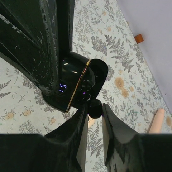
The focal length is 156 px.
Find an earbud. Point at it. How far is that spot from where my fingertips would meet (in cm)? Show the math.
Where the fingertips would meet: at (94, 106), depth ≈ 14.9 cm
Earbud: at (95, 106), depth ≈ 14.2 cm
Ahead = object depth - fingertip depth = 14.2 - 14.9 = -0.7 cm
Right of the fingertips ≈ 0.1 cm
Down from the fingertips ≈ -0.1 cm
Straight-line distance = √(ahead² + right² + down²) = √((-0.7)² + 0.1² + (-0.1)²) = 0.7 cm
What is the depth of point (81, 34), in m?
0.472
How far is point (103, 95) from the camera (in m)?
0.476
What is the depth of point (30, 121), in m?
0.350
